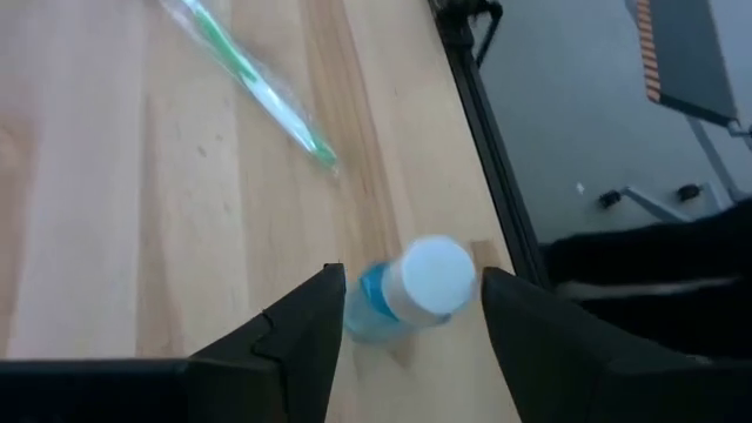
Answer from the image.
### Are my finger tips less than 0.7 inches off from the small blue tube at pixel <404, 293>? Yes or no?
Yes.

